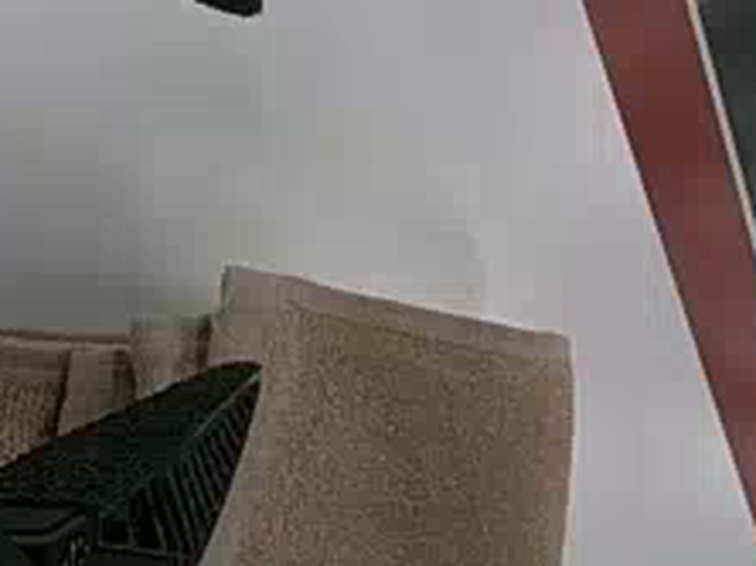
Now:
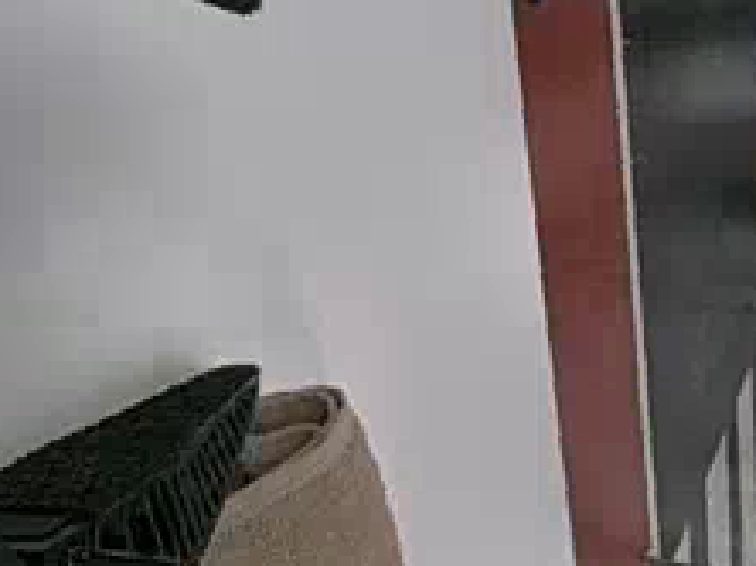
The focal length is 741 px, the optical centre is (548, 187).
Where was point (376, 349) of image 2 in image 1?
[371, 34]
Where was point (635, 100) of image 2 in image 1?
out of view
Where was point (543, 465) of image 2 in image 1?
[626, 209]
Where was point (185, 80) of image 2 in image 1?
out of view
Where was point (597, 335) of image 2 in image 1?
[695, 185]
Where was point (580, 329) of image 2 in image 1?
[676, 181]
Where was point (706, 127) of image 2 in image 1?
out of view
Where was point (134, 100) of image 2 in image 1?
out of view
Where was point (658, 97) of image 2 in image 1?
out of view
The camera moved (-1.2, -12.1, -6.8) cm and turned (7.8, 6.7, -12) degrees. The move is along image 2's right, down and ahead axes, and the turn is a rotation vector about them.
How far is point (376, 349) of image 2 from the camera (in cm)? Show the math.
Same point in image 1: (371, 34)
Lens distortion: small
Without the rotation = (371, 34) rotated by (-7.8, -6.7, 12) degrees = (308, 90)
Shift in y = 90 - 349 = -259 px
Pixels from centre = 90 - 187 = -97 px
Depth = (focal length * move down - pixels from centre * move ahead) / shift = (741 * (-12.1) - (-97) * (-6.8)) / (-259) = (-8966.1 - 659.6) / (-259) = -9625.7 / (-259) = 37.2 cm
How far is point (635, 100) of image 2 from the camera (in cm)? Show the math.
Same point in image 1: out of view, so can't triangulate
Depth by eye ≈ 323.3 cm
